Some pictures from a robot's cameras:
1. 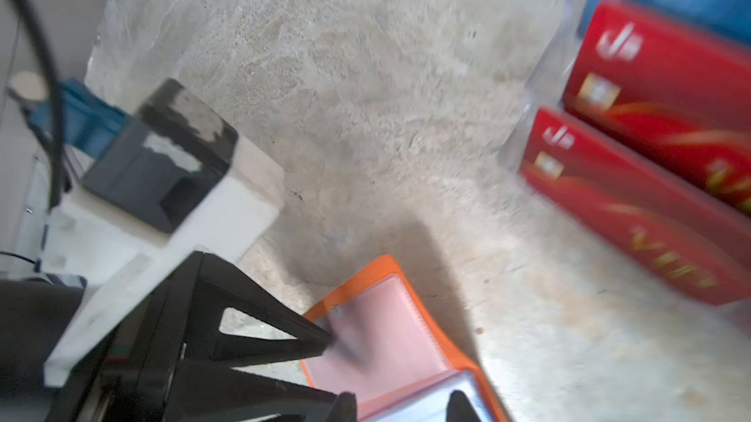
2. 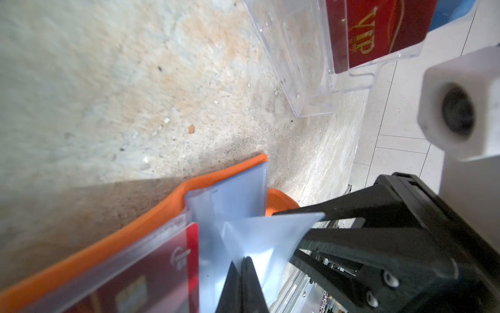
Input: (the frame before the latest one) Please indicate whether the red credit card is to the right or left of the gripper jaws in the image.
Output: right
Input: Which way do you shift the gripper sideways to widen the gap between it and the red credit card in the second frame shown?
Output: left
